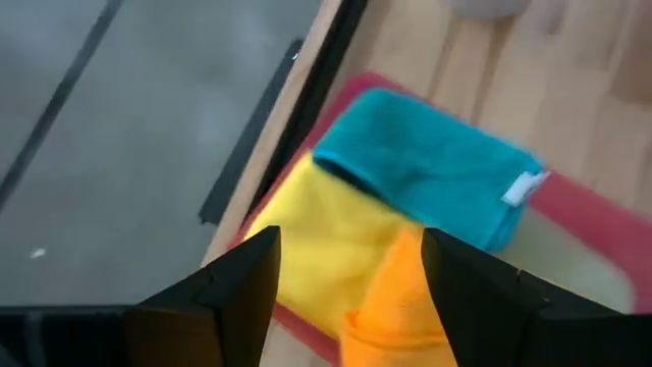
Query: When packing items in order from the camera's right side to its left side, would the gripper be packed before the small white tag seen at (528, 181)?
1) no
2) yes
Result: 1
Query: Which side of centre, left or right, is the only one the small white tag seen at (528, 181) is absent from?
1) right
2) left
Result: 2
